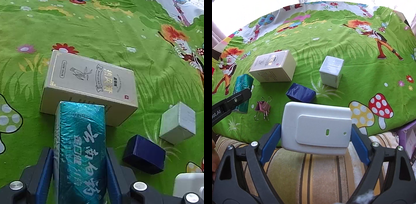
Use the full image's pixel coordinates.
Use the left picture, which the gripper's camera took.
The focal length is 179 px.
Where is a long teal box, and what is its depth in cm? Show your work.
Position in the image: (80, 154)
Endpoints: (54, 156), (106, 156)
Apparent size = 106 - 54 = 52 px
True size: about 3.1 cm
Distance = focal length * true size / apparent size = 179 * 3.1 / 52 = 10.7 cm
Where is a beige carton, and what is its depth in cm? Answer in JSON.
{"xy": [90, 86], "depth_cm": 17.0}
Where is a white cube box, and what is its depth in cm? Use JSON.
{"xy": [179, 122], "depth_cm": 19.5}
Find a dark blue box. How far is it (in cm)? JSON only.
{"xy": [144, 158], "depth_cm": 17.8}
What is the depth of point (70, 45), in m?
0.265
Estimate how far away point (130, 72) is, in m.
0.196
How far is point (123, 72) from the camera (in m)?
0.192
